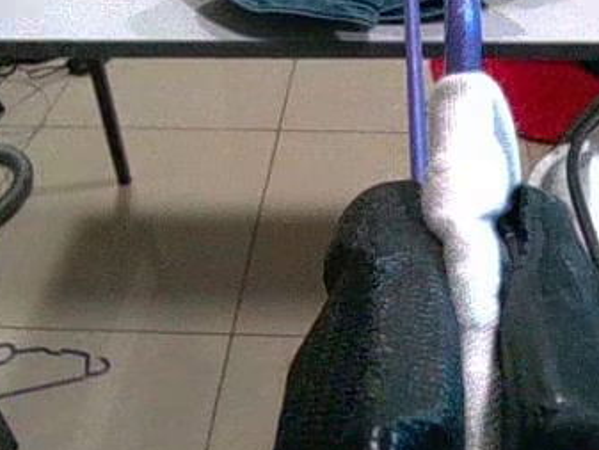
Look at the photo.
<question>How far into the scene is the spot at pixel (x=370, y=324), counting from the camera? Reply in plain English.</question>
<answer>The distance between the lens and the spot at pixel (x=370, y=324) is 6.6 centimetres.</answer>
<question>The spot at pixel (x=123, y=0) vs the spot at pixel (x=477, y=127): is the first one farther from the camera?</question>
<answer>yes</answer>
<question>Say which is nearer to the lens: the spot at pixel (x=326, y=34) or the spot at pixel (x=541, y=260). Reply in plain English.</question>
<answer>Looking at the spot at pixel (x=326, y=34) and the spot at pixel (x=541, y=260), what sits nearer the lens is the spot at pixel (x=541, y=260).</answer>
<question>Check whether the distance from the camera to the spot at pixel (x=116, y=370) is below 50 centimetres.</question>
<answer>no</answer>
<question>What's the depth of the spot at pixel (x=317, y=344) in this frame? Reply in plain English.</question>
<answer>Relative to the camera, the spot at pixel (x=317, y=344) sits at a depth of 6.9 centimetres.</answer>
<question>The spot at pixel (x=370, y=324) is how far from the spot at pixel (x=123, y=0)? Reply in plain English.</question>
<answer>The spot at pixel (x=123, y=0) and the spot at pixel (x=370, y=324) sit about 58.8 centimetres from each other.</answer>
